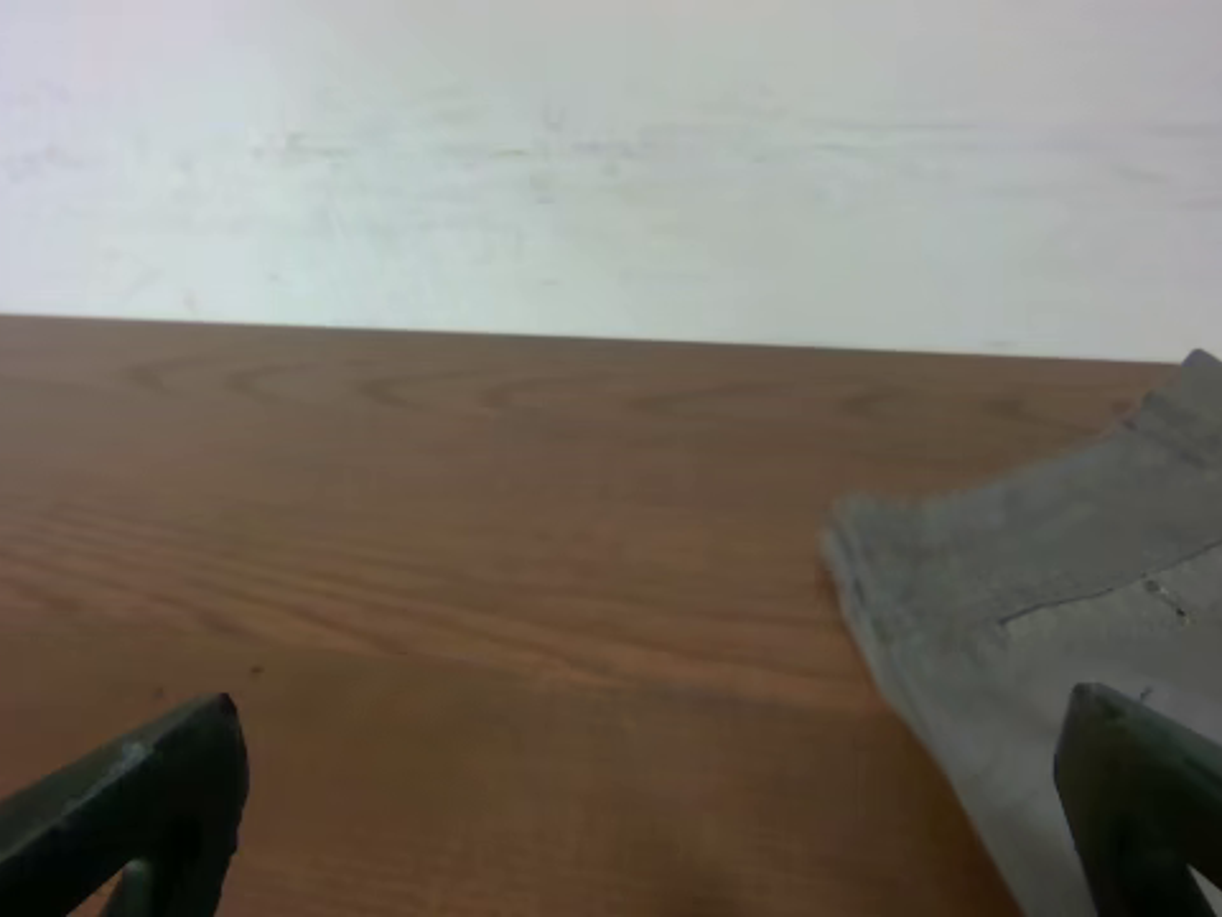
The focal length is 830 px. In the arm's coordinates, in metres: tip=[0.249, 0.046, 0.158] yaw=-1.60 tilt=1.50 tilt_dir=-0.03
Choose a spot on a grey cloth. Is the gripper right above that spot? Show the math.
Grey cloth: pixel (1215, 569)
Where the gripper would land: below the picture
Error right in the picture ≈ 0.232 m
Error up in the picture ≈ 0.216 m
Picture right, in the arm's axes = (cos(yaw), sin(yaw)) = (cos(-1.60), sin(-1.60)) = (-0.029, -1.000)
Picture up, in the arm's axes = (-sin(yaw), cos(yaw)) = (1.000, -0.029)
Move = error right × picture right + error up × picture up = 0.232 × (-0.029, -1.000) + 0.216 × (1.000, -0.029) = (0.209, -0.238) m
New position = tip + move = (0.249, 0.046) + (0.209, -0.238) = (0.458, -0.192) m
Length of the move = √(0.209² + (-0.238)²) = 0.317 m
Lined up (within 0.02 m)? 0.317 ≥ 0.02, so no
